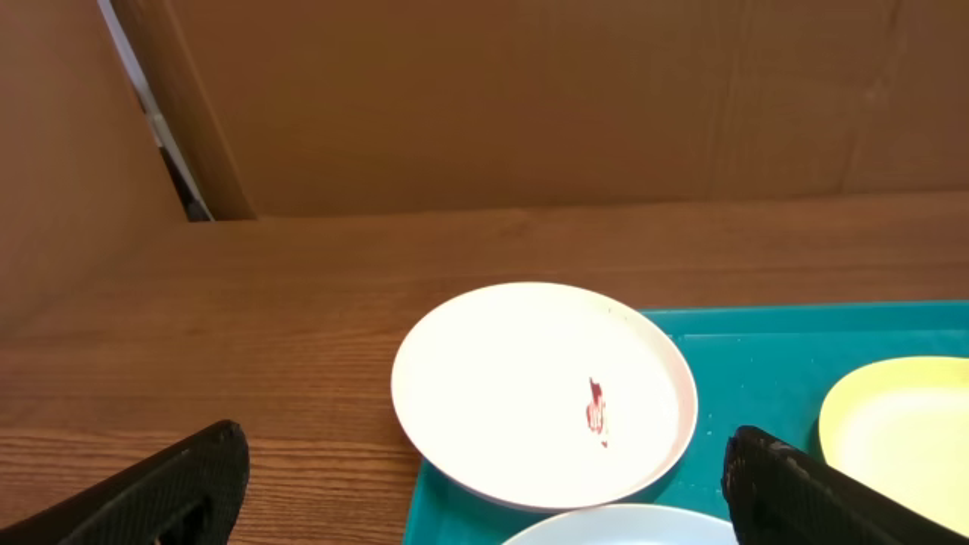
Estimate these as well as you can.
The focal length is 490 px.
claw tip to the turquoise tray @ (768, 355) distance = 318mm
closer to gripper tips (the yellow-green plate @ (894, 426), the white plate @ (509, 356)) = the white plate
